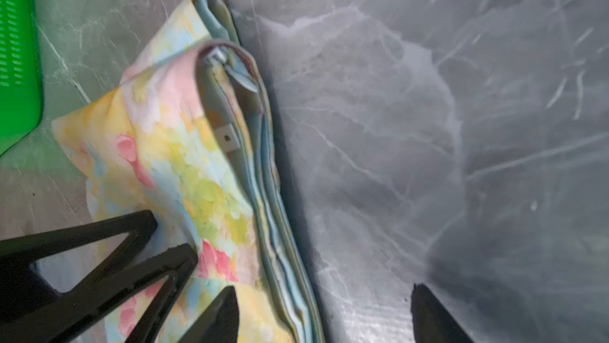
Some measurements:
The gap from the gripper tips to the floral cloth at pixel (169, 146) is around 0.102 m.
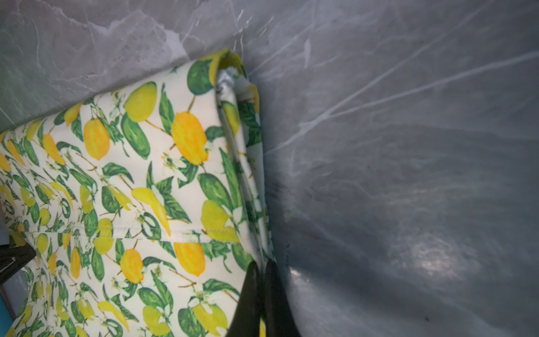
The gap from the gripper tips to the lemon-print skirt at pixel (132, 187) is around 0.096 m.
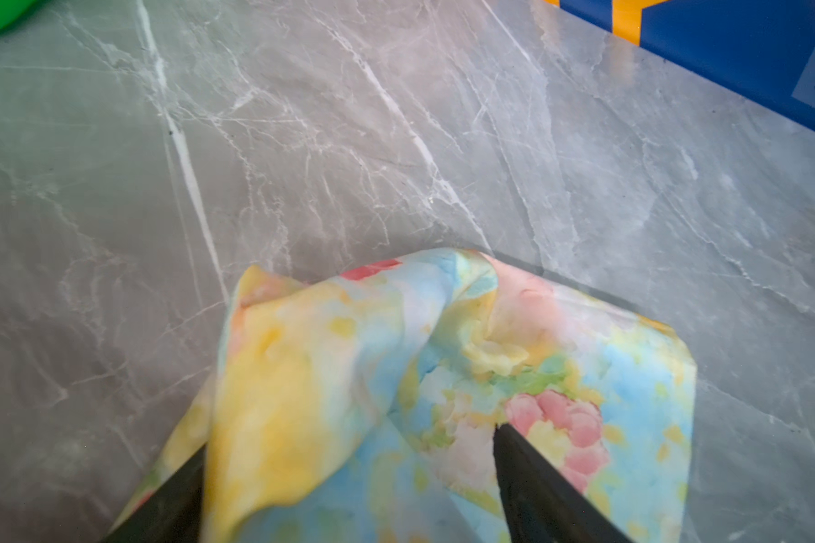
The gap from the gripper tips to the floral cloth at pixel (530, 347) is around 0.090 m.
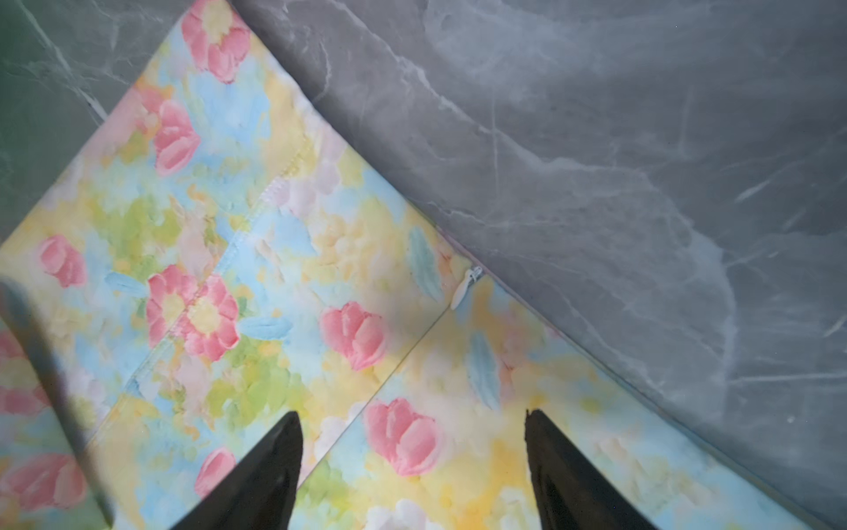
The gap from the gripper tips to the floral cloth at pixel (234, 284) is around 0.124 m.
